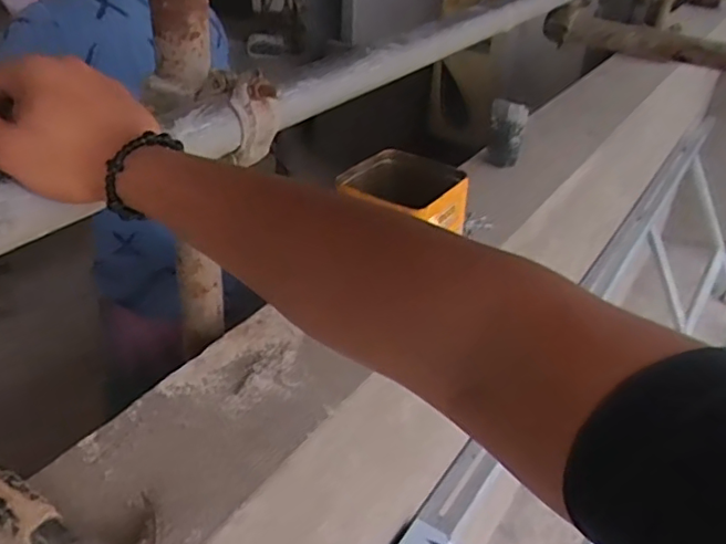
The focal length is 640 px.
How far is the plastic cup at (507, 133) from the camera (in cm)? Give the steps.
Opposite edges: (512, 101), (496, 166)
True span ≈ 11.0 cm
Span in pixels = sqrt((512 - 496)^2 + (166 - 101)^2) = 67 px
Depth = focal length * true span / span in pixels = 640 * 11.0 / 67 = 105.1 cm
